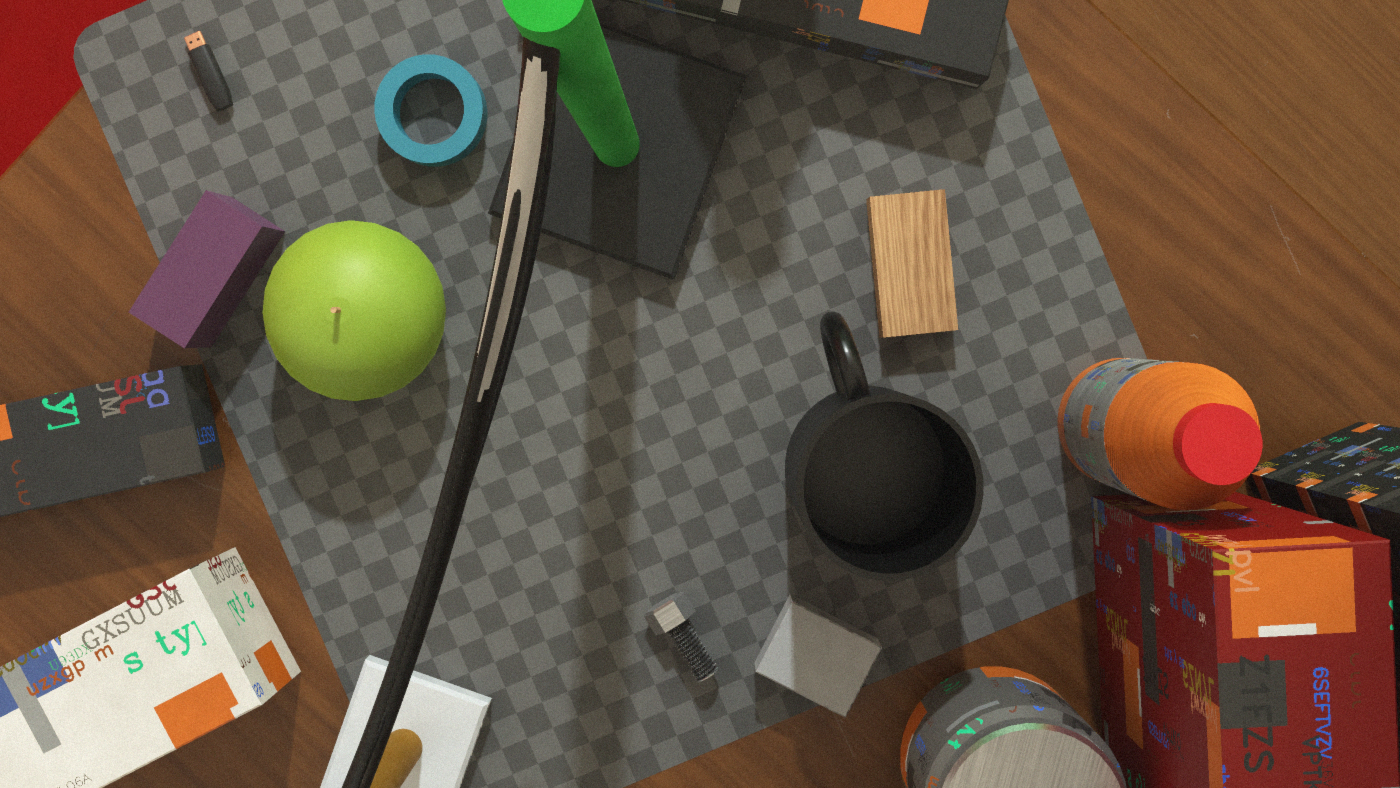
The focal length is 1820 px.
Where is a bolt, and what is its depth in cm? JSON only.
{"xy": [681, 633], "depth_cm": 82.9}
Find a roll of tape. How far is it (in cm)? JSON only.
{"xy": [394, 98], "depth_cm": 81.6}
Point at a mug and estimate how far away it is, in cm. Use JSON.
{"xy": [880, 473], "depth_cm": 83.6}
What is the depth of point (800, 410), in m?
0.839
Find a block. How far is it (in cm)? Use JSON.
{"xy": [912, 263], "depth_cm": 81.8}
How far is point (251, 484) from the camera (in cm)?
84.1
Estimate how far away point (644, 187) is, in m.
0.820
